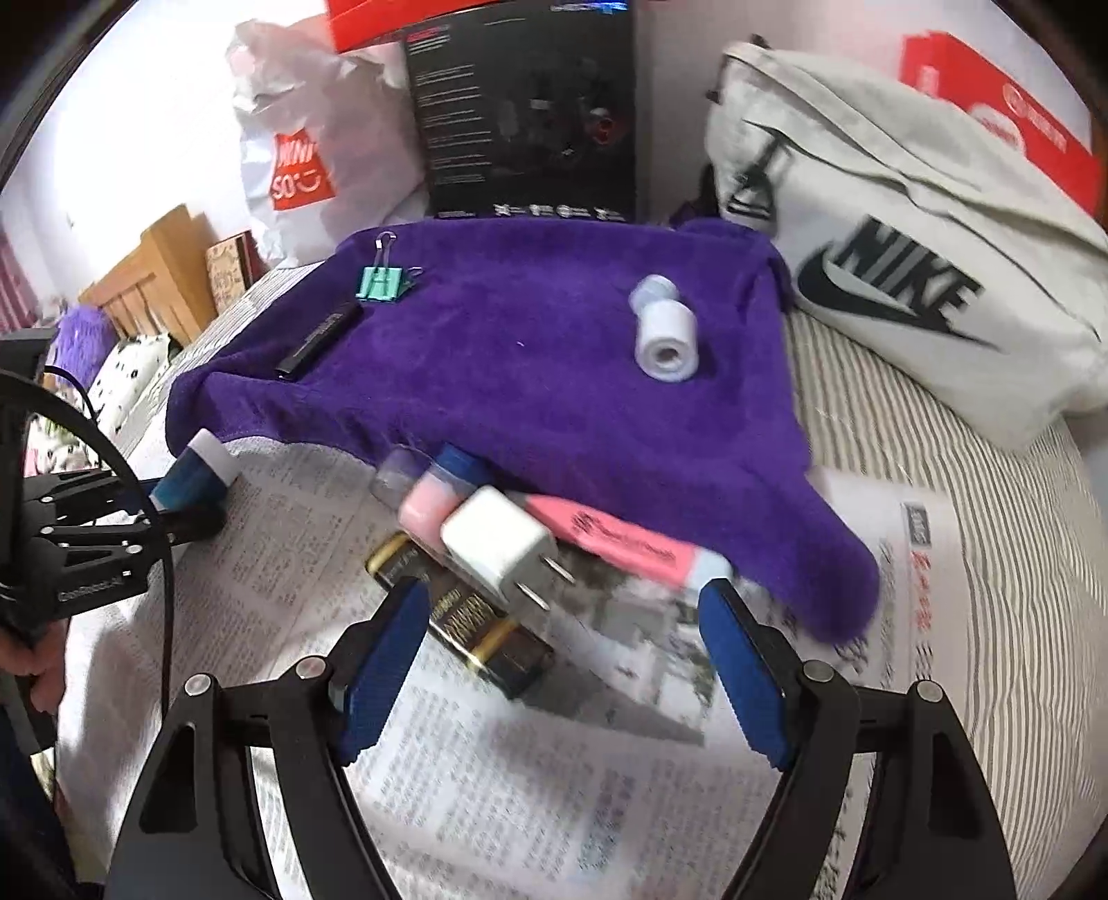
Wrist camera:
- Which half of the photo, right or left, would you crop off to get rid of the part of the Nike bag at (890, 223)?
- Right.
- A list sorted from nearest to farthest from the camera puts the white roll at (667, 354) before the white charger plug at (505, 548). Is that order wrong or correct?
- Wrong.
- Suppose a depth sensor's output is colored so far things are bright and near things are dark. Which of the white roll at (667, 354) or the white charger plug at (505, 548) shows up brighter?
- The white roll.
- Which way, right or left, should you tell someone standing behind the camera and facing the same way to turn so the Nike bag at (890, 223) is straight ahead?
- Right.
